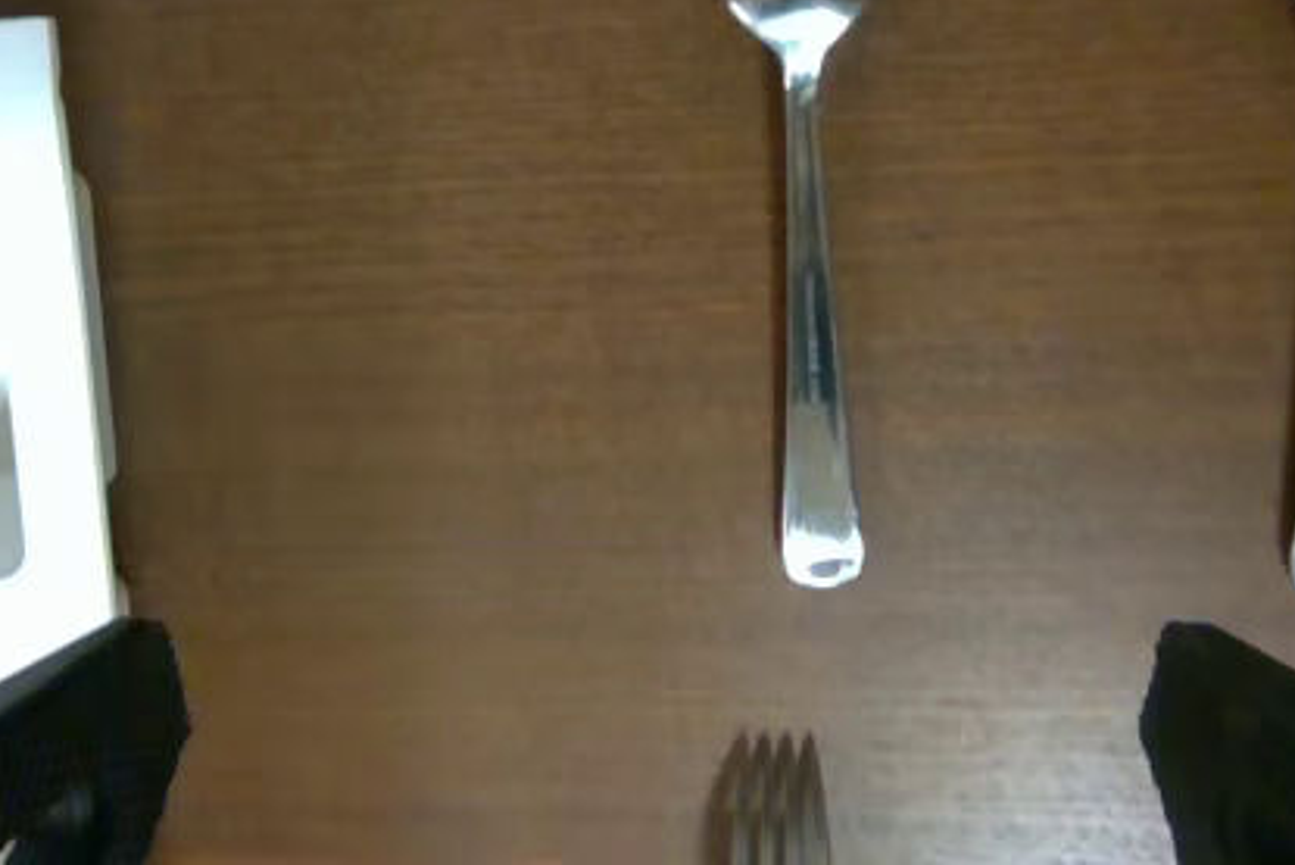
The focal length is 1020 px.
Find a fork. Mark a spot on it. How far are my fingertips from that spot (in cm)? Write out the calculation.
Where the fingertips would meet: pixel (650, 671), depth: about 9.5 cm
Fork: pixel (775, 800), depth: about 25.3 cm
Forward = object depth - fingertip depth = 25.3 - 9.5 = 15.8 cm
Right of the fingertips: about 3.1 cm
Down from the fingertips: about 9.1 cm
Distance = sqrt(forward^2 + right^2 + down^2) = sqrt(15.8^2 + 3.1^2 + 9.1^2) = 18.5 cm
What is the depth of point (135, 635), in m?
0.088
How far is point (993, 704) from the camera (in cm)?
24.8
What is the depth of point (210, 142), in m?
0.251
